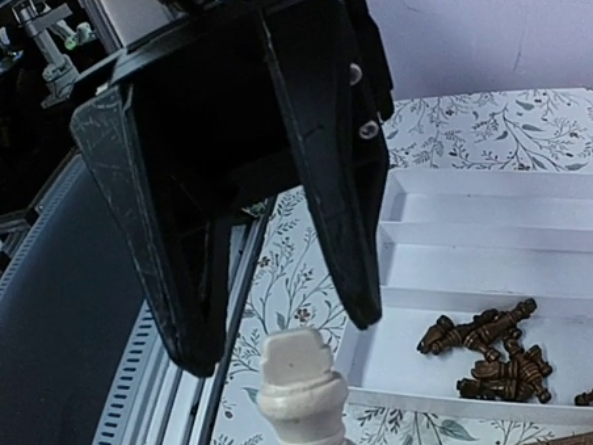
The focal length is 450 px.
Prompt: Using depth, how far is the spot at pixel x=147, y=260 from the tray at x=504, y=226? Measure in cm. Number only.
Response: 38.4

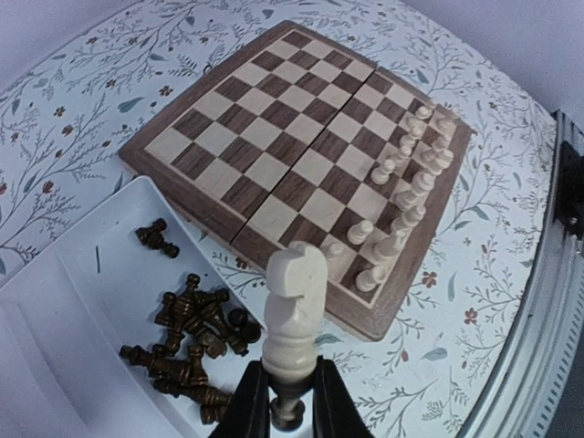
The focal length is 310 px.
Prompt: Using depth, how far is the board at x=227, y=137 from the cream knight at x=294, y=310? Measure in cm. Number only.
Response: 23.2

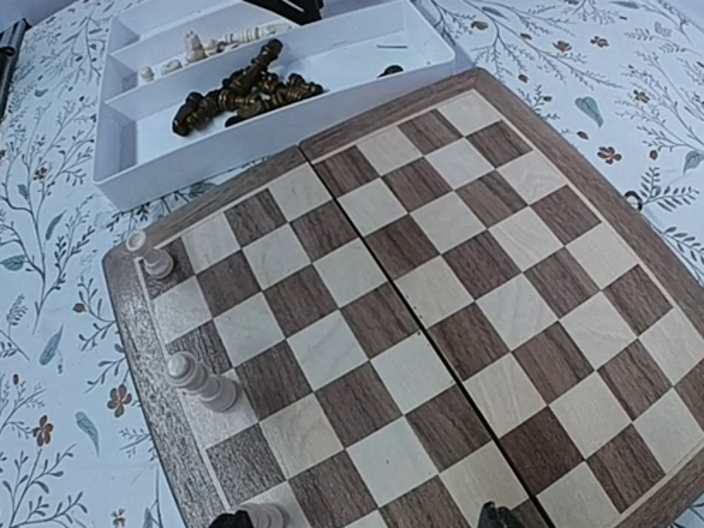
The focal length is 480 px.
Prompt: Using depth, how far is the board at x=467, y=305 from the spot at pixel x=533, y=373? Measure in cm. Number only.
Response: 4.6

